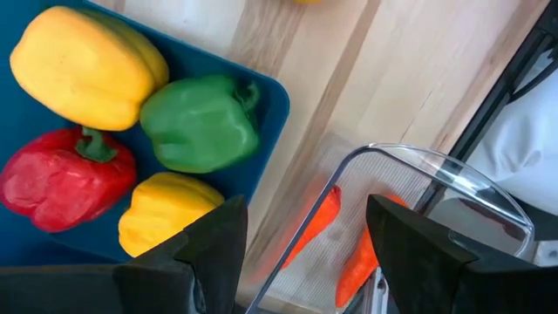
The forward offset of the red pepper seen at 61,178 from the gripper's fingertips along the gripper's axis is 88 millimetres.
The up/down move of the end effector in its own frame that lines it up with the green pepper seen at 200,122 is 14 millimetres up.
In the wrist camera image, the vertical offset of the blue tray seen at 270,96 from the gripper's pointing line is 27 millimetres up.
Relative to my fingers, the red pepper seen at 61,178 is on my left.
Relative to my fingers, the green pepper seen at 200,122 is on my left.
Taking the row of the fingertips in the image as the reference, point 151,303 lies below it.
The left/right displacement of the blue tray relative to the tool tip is 19 millimetres left.
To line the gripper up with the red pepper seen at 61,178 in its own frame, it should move 169 millimetres left and 26 millimetres down.
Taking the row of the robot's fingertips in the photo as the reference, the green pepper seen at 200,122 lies above it.
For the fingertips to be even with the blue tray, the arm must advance 125 millimetres.
